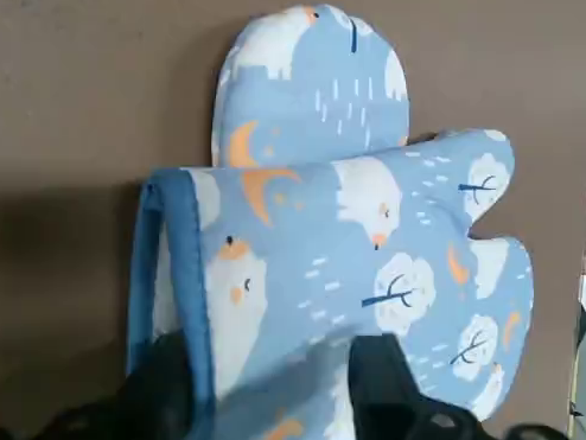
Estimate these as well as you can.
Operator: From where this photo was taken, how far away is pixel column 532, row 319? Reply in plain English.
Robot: Roughly 36.8 cm.
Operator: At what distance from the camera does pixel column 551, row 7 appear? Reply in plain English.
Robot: Somewhere near 32.5 cm.
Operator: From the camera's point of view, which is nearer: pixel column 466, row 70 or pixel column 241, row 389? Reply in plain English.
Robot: pixel column 241, row 389
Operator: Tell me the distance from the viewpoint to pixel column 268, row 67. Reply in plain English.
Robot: Looks like 17.0 cm.
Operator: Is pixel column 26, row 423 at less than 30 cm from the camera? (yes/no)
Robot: yes
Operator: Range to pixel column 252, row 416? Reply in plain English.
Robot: Roughly 15.0 cm.
